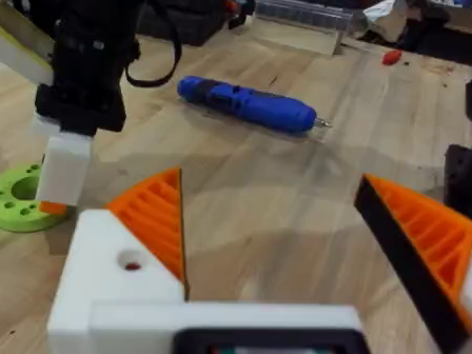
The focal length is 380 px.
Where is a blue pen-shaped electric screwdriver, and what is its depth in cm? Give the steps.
Position in the image: (274, 111)
Endpoints: (178, 89), (330, 124)
Size in pixels = sqrt((330 - 178)^2 + (124 - 89)^2) = 156 px
Actual size ≈ 23.3 cm
Depth = focal length * actual size / size in pixels = 380 * 23.3 / 156 = 56.8 cm
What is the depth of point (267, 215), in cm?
41.1
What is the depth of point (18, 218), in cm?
36.0
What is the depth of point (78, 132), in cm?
29.6
